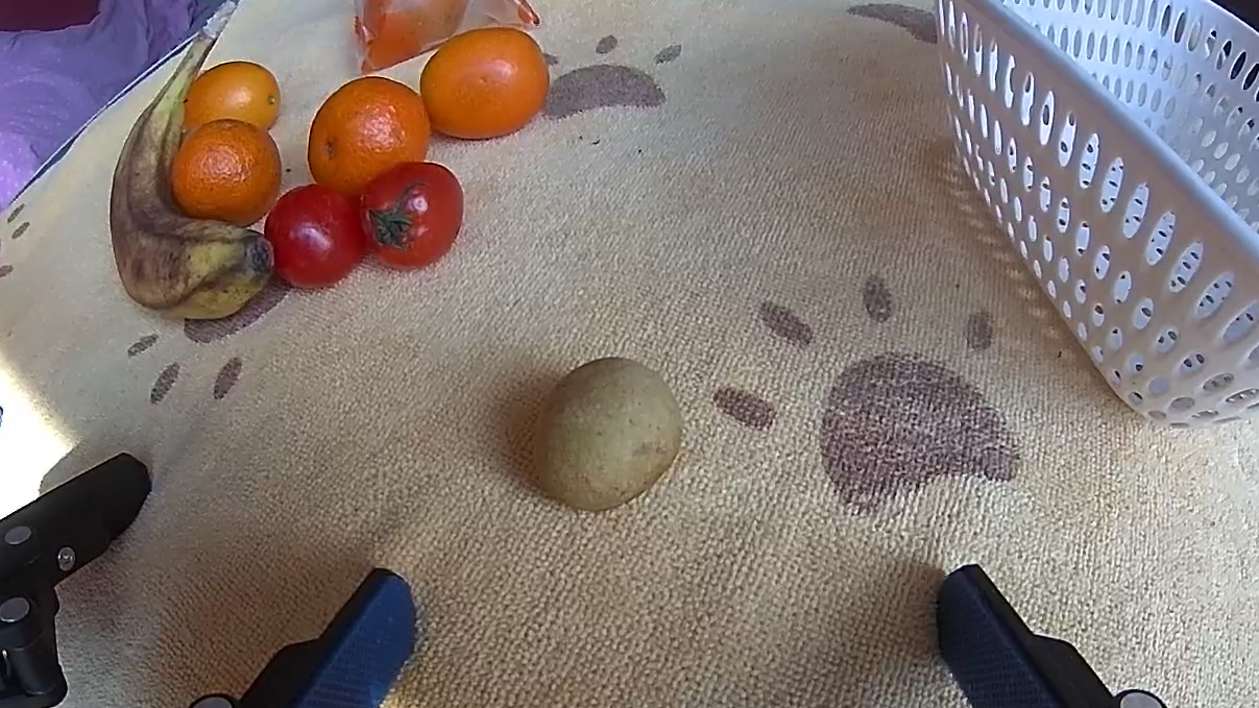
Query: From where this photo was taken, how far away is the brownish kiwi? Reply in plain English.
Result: I'd say 11.0 cm.
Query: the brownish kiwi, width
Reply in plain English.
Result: Approximately 2.7 cm.
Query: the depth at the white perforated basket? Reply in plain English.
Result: It's roughly 7.1 cm from the lens.
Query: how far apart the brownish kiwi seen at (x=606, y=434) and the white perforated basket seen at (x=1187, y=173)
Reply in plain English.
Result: 10.8 cm or so.
